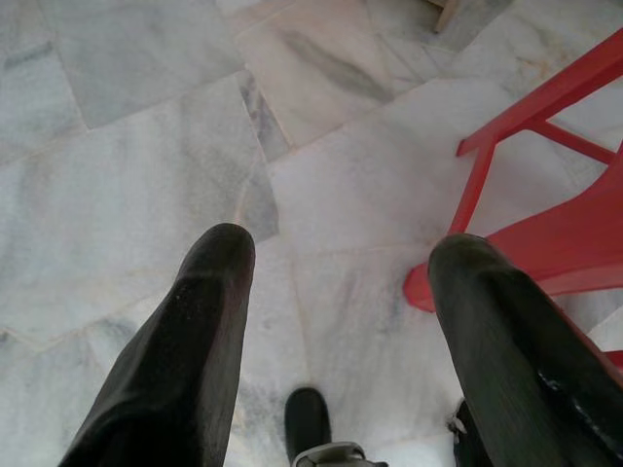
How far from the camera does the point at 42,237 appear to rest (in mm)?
654

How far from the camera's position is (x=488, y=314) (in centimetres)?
7.2

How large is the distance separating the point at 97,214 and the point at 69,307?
0.158m

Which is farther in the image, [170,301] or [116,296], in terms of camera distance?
[116,296]

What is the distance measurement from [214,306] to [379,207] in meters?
0.636

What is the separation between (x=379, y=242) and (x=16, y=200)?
620mm

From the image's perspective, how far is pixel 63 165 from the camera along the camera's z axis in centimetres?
68.4

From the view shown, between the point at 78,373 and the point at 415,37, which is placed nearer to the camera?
the point at 78,373

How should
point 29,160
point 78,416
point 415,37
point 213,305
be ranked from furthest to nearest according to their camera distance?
point 415,37
point 29,160
point 78,416
point 213,305

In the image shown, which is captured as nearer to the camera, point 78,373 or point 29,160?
point 78,373

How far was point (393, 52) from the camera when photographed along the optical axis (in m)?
0.775

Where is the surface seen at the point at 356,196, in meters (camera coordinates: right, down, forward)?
(0.075, -0.065, 0.691)

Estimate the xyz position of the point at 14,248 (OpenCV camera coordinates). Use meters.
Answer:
(-0.494, 0.025, 0.648)

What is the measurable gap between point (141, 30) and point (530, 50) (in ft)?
2.542

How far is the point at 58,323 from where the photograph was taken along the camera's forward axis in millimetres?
623

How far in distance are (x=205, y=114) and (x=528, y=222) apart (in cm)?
56.3

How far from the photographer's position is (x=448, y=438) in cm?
60.7

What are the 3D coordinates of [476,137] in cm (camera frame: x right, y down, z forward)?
(27.5, -16.2, 66.5)

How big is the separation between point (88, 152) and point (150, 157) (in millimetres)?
110

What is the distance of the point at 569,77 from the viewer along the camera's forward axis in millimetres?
439

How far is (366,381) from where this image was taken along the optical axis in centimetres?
61.9

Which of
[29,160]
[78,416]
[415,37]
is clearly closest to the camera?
[78,416]

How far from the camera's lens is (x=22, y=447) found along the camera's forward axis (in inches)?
22.92
